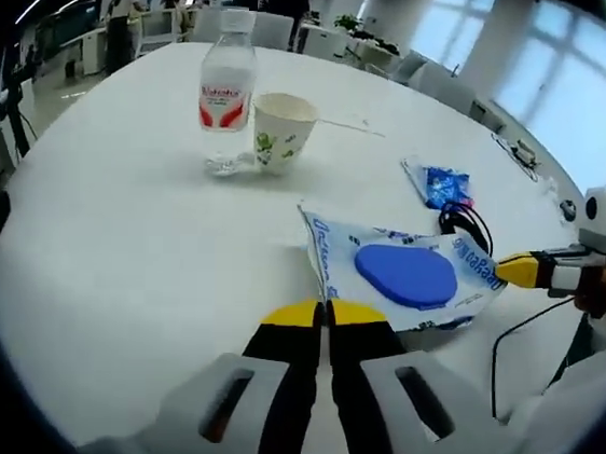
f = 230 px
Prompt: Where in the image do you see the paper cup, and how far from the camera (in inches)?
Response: (280, 132), 8.7in

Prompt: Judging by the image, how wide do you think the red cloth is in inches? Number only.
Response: No red cloth in this image

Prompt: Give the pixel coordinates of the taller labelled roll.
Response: Not visible

